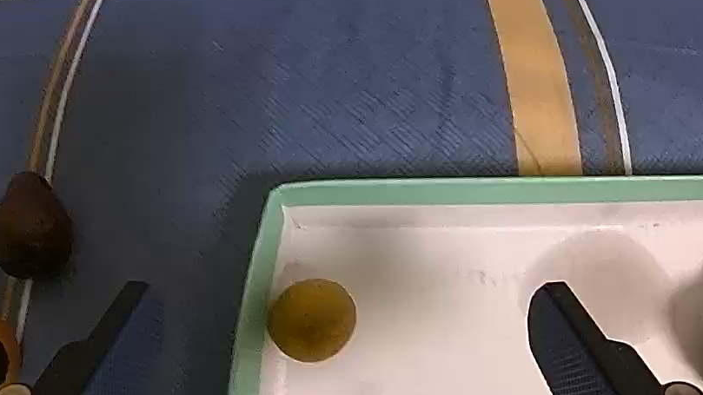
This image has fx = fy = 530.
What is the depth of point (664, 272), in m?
0.165
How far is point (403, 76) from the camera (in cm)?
20.9
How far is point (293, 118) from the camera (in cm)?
20.5
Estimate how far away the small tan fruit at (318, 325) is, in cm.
15.7
